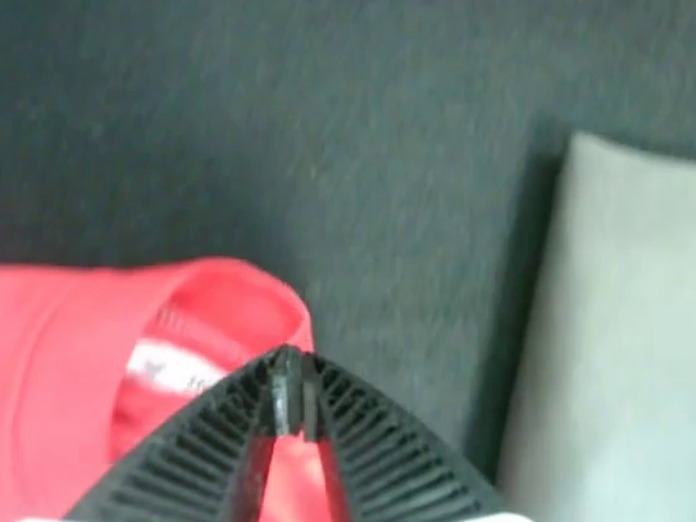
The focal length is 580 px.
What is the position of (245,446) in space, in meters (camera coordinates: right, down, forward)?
(-0.017, 0.031, 0.096)

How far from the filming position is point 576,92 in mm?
151

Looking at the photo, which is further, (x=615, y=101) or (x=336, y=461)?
(x=615, y=101)

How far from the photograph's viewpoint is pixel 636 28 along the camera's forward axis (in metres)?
0.153

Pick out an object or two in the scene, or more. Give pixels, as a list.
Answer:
- collar (236, 293)

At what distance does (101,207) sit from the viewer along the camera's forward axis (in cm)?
14.0

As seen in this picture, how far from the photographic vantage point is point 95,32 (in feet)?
0.455

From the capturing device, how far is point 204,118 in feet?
0.462

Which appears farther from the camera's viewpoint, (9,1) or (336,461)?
(9,1)

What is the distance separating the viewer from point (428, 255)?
0.480 ft

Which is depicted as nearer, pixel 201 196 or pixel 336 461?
pixel 336 461

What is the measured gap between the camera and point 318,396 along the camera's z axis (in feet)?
0.368

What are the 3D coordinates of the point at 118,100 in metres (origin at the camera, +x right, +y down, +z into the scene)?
(-0.055, -0.038, 0.139)

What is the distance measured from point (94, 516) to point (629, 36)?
160mm

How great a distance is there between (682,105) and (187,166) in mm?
128

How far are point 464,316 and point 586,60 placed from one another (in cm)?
7.2

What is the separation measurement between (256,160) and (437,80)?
4.9cm

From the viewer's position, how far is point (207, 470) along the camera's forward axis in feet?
0.293
